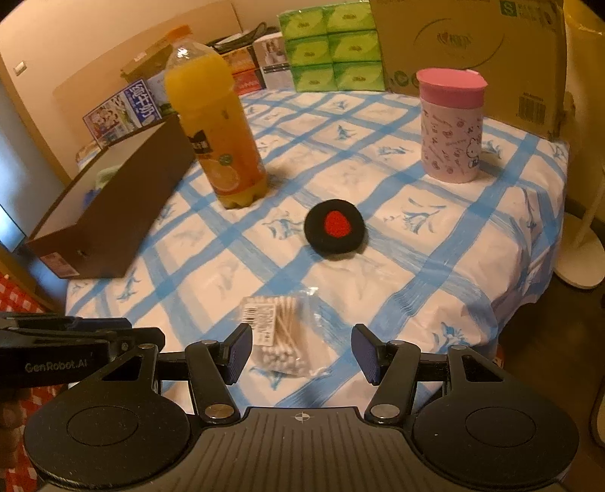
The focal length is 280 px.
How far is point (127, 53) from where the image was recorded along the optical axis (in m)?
1.13

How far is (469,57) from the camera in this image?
1.155 ft

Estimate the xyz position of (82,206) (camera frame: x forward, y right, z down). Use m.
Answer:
(0.499, -0.506, -0.127)

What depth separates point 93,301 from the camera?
365 mm

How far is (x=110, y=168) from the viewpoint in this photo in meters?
0.52

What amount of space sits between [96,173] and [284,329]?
63.1cm

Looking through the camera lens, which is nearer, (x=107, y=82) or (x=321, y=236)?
(x=321, y=236)

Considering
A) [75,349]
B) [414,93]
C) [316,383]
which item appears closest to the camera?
[75,349]

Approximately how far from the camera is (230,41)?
48.98 inches

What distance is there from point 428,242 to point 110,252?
0.43 m

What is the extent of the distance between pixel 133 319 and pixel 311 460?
0.36m

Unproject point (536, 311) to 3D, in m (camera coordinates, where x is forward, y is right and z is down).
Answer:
(0.635, 0.718, 0.152)

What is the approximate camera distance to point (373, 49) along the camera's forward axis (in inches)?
20.27

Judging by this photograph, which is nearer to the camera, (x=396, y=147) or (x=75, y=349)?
(x=75, y=349)

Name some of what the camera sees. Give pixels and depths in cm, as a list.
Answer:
- pink-lidded cup [450,128]: 27.6 cm
- round table [473,265]: 24.5 cm
- orange juice bottle [216,140]: 32.7 cm

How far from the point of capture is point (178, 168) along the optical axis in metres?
0.52

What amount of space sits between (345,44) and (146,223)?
60.7 centimetres

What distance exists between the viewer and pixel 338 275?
0.938 feet
